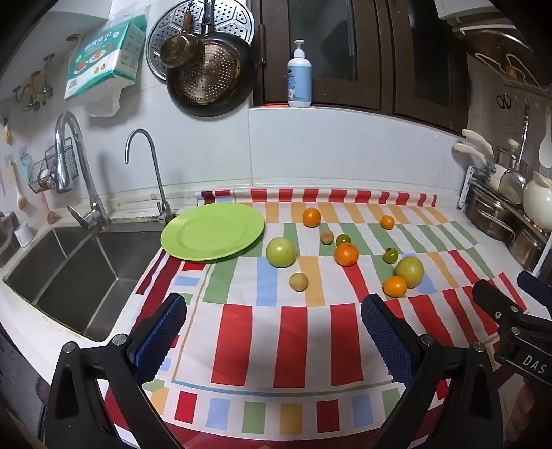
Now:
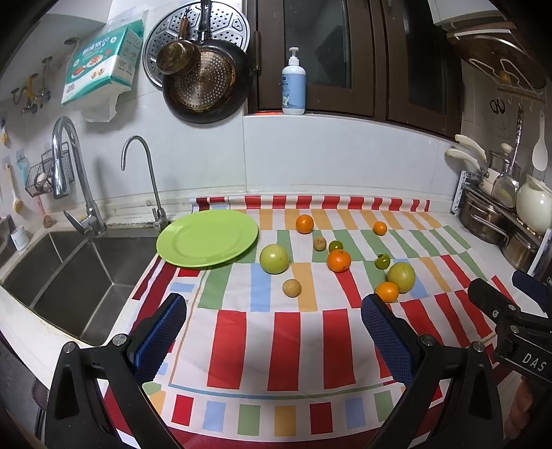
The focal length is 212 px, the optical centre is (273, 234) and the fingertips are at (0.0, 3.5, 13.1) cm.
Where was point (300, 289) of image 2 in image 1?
[307, 283]
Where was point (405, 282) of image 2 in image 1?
[413, 277]
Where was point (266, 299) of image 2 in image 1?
[272, 293]
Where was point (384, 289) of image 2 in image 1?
[393, 284]
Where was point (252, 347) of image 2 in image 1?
[258, 343]
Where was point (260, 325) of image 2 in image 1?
[266, 320]
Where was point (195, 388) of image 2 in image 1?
[199, 385]
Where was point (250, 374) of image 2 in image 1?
[256, 370]
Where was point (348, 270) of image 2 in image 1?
[355, 264]
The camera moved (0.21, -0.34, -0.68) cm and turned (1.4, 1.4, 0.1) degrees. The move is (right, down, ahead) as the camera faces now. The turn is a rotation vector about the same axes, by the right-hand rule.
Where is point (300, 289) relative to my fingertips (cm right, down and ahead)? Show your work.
Match in image 1: (307, 283)
Lens distortion: small
With the camera's turn undone = (307, 283) rotated by (-1.4, -1.4, -0.1) degrees = (302, 288)
Parallax in x = 302 − 300 = 2 px, too small to triangulate
Depth ≈ 31.3 cm
Right of the camera ≈ 4.0 cm
Down from the camera ≈ 8.3 cm
From the fingertips = (right, down, depth) − fingertips = (4.0, 8.3, 31.3) − (0.0, 3.5, 13.1) = (4.0, 4.8, 18.2) cm
Between the fingers? no
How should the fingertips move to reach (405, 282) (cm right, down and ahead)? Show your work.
Match in image 1: (413, 277)
Lens distortion: too large to triangulate
Depth ≈ 28.2 cm
Right of the camera ≈ 20.7 cm
Down from the camera ≈ 7.5 cm
From the fingertips = (right, down, depth) − fingertips = (20.7, 7.5, 28.2) − (0.0, 3.5, 13.1) = (20.7, 4.0, 15.1) cm
Between the fingers? no
